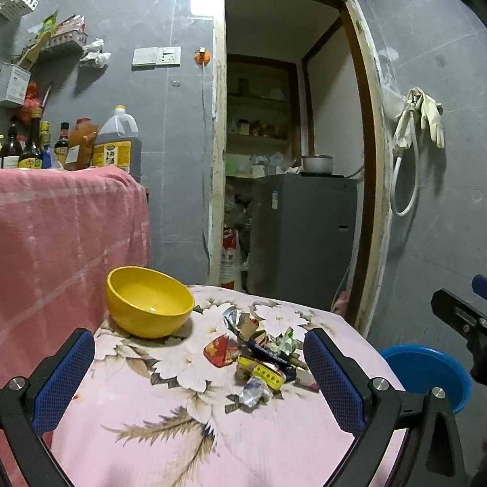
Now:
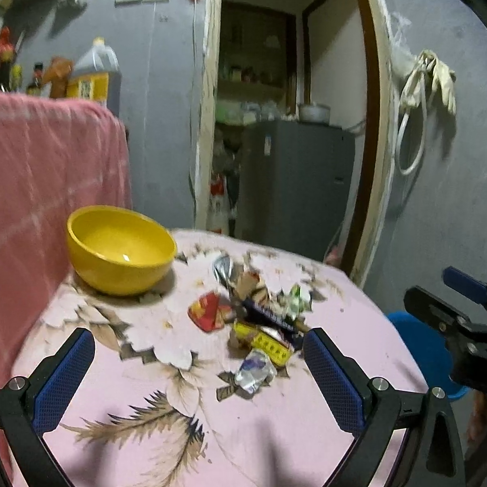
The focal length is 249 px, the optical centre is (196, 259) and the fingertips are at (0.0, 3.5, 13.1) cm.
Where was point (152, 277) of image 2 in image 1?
[175, 324]
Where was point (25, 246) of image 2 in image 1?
[75, 296]
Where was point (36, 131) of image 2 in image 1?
[82, 204]
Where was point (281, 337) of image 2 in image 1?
[277, 368]
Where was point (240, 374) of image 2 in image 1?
[242, 393]
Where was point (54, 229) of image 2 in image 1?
[94, 284]
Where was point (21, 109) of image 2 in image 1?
[71, 186]
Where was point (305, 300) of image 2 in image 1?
[297, 340]
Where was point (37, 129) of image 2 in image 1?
[83, 202]
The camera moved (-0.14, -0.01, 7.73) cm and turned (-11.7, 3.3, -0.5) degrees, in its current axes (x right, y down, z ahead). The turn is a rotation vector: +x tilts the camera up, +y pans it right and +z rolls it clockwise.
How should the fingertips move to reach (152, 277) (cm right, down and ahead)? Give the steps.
Match in image 1: (175, 324)
Lens distortion: small
Corrected for the turn = (175, 324) rotated by (11.7, -3.3, 0.5) degrees = (161, 272)
Disparity in x = 161 - 152 = 9 px, too small to triangulate
Depth ≈ 26.8 cm
Right of the camera = (x - centre x) * depth / focal length = (152 - 196) * 26.8 / 249 = -4.7 cm
Down from the camera = (y - centre y) * depth / focal length = (277 - 259) * 26.8 / 249 = 1.9 cm
Offset = (right, down, depth) - fingertips = (-4.7, 1.9, 26.8) - (0.0, 3.5, 13.1) = (-4.7, -1.6, 13.7) cm
If I closed now, would that point be between the fingertips? no
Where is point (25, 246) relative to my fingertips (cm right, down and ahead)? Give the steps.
Match in image 1: (75, 296)
Lens distortion: too large to triangulate
Depth ≈ 20.3 cm
Right of the camera ≈ -16.9 cm
Down from the camera ≈ -1.3 cm
Offset = (right, down, depth) - fingertips = (-16.9, -1.3, 20.3) - (0.0, 3.5, 13.1) = (-16.9, -4.8, 7.2) cm
If I closed now, would that point be between the fingertips? no
